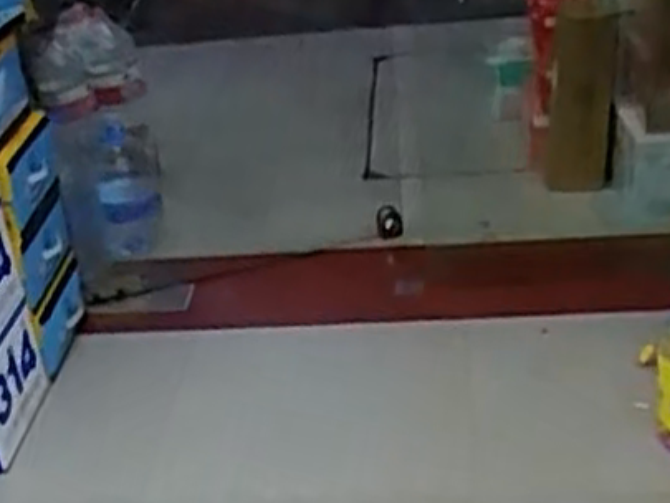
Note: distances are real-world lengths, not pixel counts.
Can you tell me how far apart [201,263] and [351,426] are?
730mm

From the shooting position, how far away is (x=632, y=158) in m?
2.523

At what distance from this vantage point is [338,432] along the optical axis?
6.723 feet

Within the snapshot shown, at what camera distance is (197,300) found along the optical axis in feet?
8.072

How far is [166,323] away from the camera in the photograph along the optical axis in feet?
7.998

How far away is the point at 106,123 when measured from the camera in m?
2.569

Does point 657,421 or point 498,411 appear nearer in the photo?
point 657,421

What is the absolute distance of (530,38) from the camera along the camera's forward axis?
100.56 inches

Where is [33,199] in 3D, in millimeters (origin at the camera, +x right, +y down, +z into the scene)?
(-582, -101, 2081)

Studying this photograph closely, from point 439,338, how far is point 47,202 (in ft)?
2.713

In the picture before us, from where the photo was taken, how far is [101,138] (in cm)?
253.9

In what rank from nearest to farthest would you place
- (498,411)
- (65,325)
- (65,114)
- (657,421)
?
(657,421) < (498,411) < (65,325) < (65,114)

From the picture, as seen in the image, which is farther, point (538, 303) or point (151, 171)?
point (151, 171)

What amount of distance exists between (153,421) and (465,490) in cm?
63.3

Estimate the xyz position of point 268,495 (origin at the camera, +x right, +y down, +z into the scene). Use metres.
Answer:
(-0.119, 0.437, 1.958)

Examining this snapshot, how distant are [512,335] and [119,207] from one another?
0.989 metres

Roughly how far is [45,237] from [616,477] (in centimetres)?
115.0

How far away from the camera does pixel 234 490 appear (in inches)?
77.42

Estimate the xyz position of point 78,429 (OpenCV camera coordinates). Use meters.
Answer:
(-0.515, 0.357, 2.167)

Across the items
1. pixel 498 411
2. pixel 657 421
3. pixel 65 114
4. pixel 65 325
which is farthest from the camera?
pixel 65 114

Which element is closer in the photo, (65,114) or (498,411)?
(498,411)

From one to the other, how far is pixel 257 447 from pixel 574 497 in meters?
0.574

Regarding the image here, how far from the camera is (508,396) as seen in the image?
206.4 centimetres
